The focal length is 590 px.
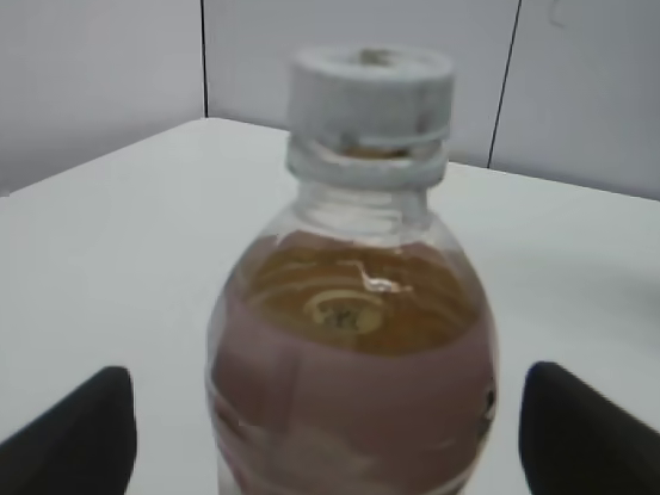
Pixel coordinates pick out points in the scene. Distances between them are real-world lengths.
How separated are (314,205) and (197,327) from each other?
0.696 feet

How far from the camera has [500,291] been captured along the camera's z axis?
0.453 metres

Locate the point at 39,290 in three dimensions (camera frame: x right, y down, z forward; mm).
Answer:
(-204, 30, 411)

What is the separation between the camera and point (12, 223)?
19.51 inches

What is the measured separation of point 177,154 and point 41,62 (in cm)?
16.3

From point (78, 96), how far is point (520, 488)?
0.577 meters

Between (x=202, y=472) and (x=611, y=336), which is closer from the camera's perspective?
(x=202, y=472)

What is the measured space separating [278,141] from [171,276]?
338 mm

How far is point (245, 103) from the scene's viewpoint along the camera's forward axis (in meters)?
0.790

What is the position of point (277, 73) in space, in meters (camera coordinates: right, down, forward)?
(-0.068, -0.225, 0.754)

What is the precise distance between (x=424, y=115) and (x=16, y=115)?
1.436 feet

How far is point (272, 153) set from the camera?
69.5cm

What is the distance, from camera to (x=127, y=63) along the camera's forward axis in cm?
68.2

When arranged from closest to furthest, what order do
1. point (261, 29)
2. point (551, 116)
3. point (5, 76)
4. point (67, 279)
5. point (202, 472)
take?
point (202, 472) → point (67, 279) → point (5, 76) → point (551, 116) → point (261, 29)

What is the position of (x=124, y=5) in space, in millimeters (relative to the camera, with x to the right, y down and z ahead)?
(-231, -273, 654)

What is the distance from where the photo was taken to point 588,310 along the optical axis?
440 mm

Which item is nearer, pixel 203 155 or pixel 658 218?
pixel 658 218

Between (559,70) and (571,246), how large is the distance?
213 millimetres

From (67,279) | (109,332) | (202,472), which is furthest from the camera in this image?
(67,279)

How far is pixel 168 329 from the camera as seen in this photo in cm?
38.3

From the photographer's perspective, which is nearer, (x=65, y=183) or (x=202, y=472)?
(x=202, y=472)

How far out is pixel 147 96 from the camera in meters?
0.725

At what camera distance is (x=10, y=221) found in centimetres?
49.7
